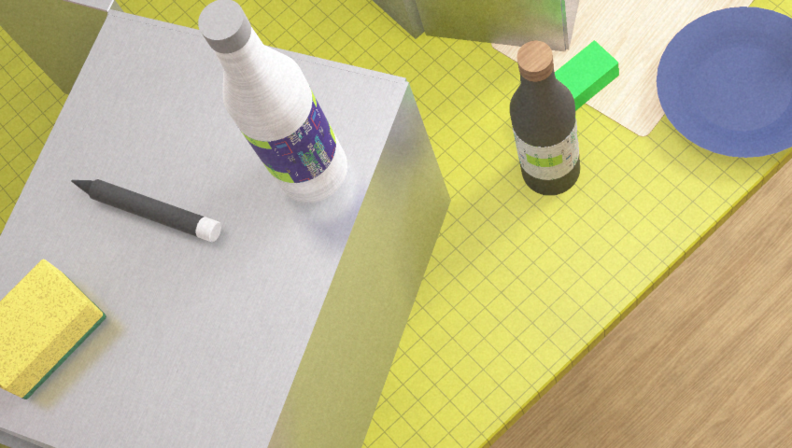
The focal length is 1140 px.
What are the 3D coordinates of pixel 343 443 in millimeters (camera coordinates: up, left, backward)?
(-200, 48, -1041)

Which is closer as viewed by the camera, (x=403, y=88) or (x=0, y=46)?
(x=403, y=88)

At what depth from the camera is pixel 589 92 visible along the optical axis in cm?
118.0

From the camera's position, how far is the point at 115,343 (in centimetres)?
91.1

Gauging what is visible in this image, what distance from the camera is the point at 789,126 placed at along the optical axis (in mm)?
1129

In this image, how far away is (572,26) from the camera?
1.22m

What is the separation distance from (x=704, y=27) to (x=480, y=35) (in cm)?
23.3

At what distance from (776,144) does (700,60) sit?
12.4 centimetres

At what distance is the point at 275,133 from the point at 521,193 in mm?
420

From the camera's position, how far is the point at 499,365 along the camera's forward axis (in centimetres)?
110.8

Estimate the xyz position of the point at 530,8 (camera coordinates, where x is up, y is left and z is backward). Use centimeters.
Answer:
(21.7, -13.6, -115.5)

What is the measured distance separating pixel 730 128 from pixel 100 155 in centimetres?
61.4

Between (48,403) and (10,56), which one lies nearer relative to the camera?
(48,403)

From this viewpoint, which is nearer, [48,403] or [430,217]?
[48,403]

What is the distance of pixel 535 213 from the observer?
1.16 metres

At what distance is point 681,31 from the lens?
1.18 meters

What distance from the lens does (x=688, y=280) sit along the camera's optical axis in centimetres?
195.1
